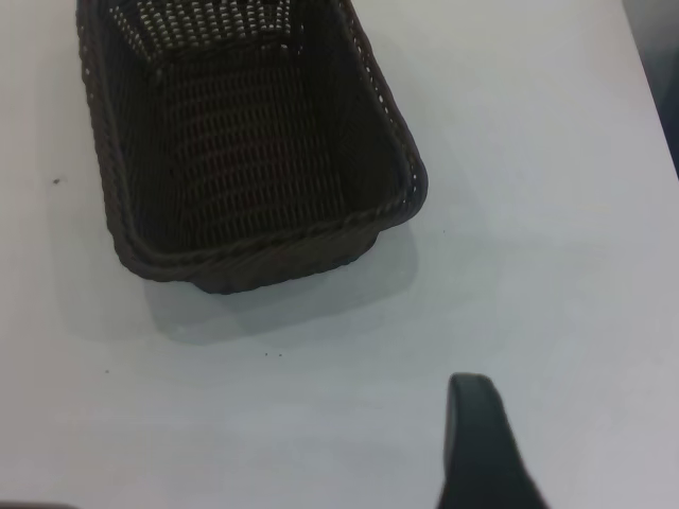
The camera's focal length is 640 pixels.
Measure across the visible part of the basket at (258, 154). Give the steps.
Real size ≈ 19.2 cm
Edges: (98, 156), (396, 106)
Size in pixels = √((396 - 98)² + (156 - 106)²) = 302 px
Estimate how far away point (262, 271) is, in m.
0.421
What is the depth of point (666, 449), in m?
0.422
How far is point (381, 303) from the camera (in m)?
0.466
